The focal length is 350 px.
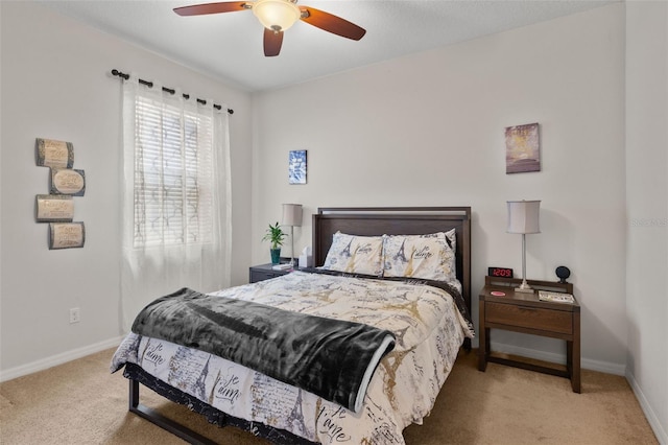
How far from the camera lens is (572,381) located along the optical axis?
2322mm

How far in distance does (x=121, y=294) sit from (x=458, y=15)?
12.1 feet

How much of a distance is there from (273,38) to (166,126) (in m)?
1.69

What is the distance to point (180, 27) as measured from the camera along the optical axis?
2875mm

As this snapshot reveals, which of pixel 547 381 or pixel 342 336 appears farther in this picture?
pixel 547 381

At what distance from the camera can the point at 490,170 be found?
3000 millimetres

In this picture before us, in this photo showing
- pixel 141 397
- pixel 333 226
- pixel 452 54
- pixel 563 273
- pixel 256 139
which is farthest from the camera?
pixel 256 139

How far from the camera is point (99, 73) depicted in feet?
9.78

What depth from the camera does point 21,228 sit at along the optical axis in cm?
254

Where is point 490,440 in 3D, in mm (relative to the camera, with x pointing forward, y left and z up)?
(1819, -818, -1140)

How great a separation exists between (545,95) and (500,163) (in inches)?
24.1

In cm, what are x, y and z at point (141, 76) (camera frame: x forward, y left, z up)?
(325, 180, 136)

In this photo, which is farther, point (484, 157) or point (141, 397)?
point (484, 157)

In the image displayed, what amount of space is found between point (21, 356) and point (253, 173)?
2807 millimetres

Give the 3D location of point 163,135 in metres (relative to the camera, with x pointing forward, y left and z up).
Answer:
(3.40, 1.67, 0.85)

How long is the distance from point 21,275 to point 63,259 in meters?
0.27

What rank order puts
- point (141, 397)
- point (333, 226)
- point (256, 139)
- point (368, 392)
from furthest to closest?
1. point (256, 139)
2. point (333, 226)
3. point (141, 397)
4. point (368, 392)

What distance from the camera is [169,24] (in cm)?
283

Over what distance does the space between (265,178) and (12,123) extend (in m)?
2.39

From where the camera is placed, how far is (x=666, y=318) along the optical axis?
1.75m

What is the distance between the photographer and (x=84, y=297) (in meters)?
2.91

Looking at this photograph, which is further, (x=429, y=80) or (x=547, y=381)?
(x=429, y=80)

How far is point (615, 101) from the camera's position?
8.39 feet
